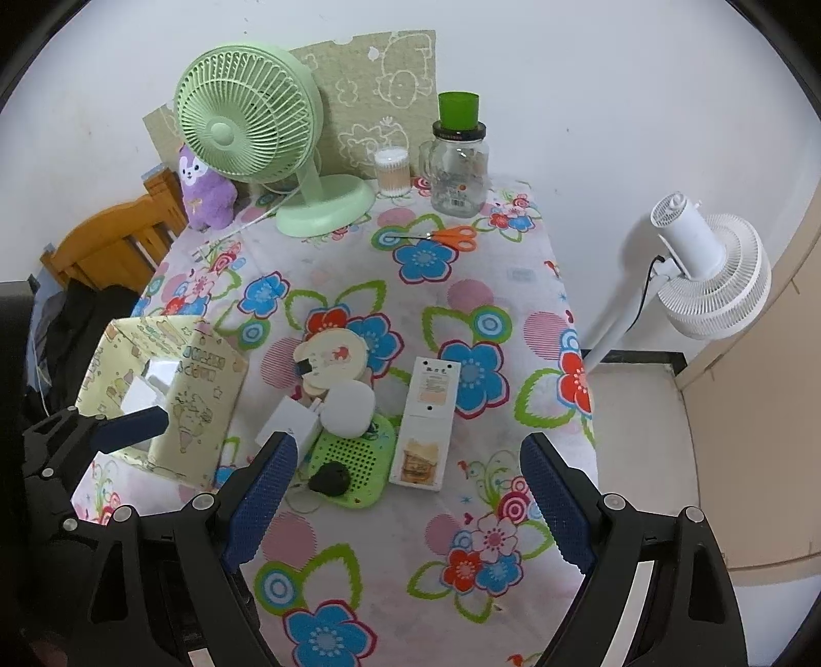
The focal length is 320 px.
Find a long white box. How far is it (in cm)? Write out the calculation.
Location: (426, 421)
Opposite edges: (402, 418), (452, 428)
Size in pixels = sqrt((452 - 402)^2 + (428 - 418)^2) = 51 px
Actual size: about 4.4 cm
Distance from the camera = focal length * actual size / size in pixels = 320 * 4.4 / 51 = 27.6 cm
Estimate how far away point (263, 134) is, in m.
0.26
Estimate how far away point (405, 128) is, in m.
0.44
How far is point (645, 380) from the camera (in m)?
1.02
